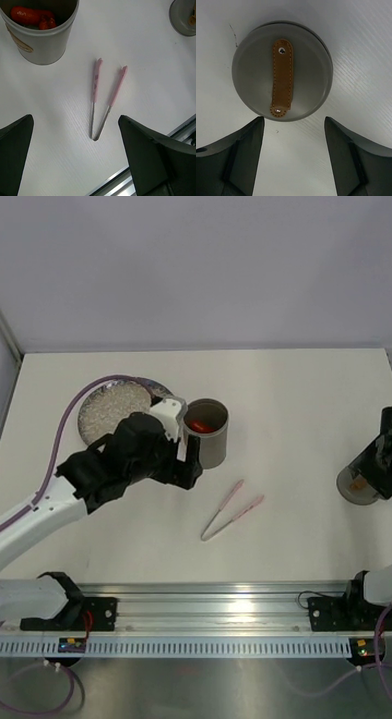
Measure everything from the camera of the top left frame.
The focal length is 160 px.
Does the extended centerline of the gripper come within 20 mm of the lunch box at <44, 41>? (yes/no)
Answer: No.
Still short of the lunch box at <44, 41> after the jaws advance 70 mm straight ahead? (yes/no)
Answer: Yes.
